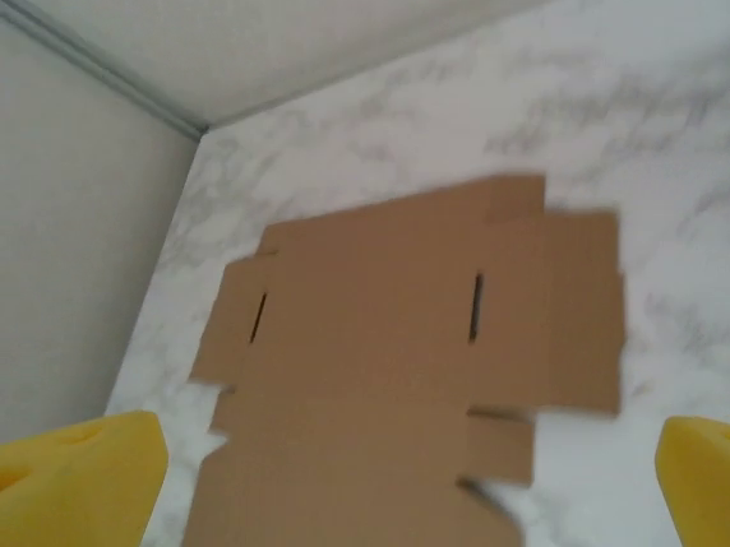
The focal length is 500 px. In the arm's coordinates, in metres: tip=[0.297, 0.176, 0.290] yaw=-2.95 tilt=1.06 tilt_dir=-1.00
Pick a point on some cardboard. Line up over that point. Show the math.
Cardboard: pixel (380, 350)
Going straight down, the gripper lands at: (678, 501)
Gap right in the picture ≈ -0.218 m
Gap up in the picture ≈ 0.130 m
Picture right, in the arm's axes = (cos(yaw), sin(yaw)) = (cos(-2.95), sin(-2.95)) = (-0.982, -0.190)
Picture up, in the arm's axes = (-sin(yaw), cos(yaw)) = (0.190, -0.982)
Move = gap right * picture right + gap up * picture up = -0.218 * (-0.982, -0.190) + 0.130 * (0.190, -0.982) = (0.239, -0.086) m
Target = tip + move = (0.297, 0.176) + (0.239, -0.086) = (0.536, 0.090) m
Distance to move = sqrt(0.239^2 + (-0.086)^2) = 0.254 m
Lined up to begin with (within 0.02 m)? 0.254 >= 0.02, so no
